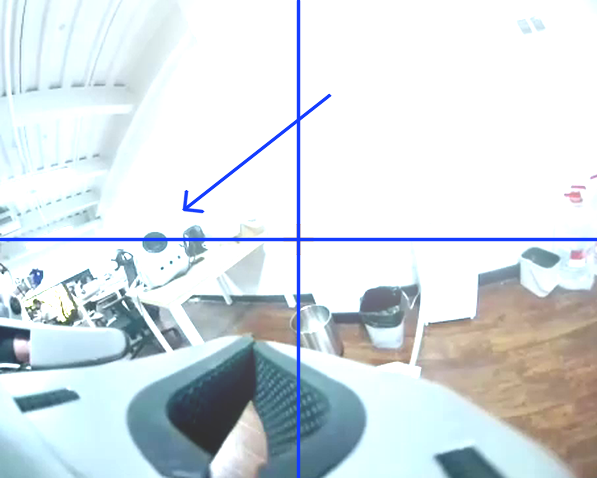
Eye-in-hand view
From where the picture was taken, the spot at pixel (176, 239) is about 2.33 metres away.
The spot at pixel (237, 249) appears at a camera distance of 1.41 metres.
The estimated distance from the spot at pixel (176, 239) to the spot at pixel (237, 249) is 1.51 metres.
